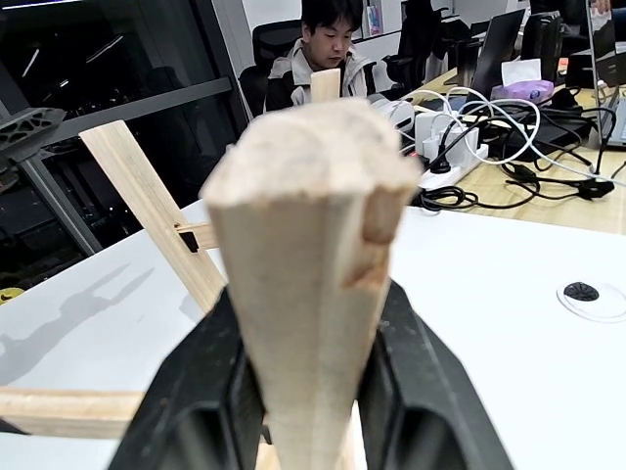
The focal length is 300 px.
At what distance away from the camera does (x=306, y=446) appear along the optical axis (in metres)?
0.082

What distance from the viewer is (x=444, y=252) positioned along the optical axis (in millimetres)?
386

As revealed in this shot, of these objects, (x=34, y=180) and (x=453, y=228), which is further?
(x=34, y=180)

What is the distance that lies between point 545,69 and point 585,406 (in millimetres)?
1046

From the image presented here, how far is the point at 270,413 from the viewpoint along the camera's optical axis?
0.235 feet

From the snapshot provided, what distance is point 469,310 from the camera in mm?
304

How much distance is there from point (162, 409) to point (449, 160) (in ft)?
1.936

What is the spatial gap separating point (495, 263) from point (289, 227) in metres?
0.374

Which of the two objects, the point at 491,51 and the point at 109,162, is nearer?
the point at 109,162

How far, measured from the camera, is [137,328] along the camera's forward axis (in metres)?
0.394

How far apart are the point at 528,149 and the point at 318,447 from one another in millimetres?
657

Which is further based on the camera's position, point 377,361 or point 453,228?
point 453,228

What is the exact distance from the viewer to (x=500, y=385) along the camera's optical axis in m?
0.239

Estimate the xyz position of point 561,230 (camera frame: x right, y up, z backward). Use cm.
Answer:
(31.3, 2.7, -37.3)

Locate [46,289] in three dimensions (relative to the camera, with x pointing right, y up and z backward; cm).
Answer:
(-47.6, -6.7, -53.0)

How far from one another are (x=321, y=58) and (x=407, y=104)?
570mm

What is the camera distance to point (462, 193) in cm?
47.4

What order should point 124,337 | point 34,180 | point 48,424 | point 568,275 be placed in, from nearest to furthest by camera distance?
1. point 48,424
2. point 568,275
3. point 124,337
4. point 34,180

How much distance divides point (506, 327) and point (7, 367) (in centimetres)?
60.1

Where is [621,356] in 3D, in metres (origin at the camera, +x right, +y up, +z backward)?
(0.249, -0.084, -0.234)

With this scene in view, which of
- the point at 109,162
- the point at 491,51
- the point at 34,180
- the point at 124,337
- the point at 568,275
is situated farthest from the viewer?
the point at 34,180

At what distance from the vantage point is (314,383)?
0.064 meters

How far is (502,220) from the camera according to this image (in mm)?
416
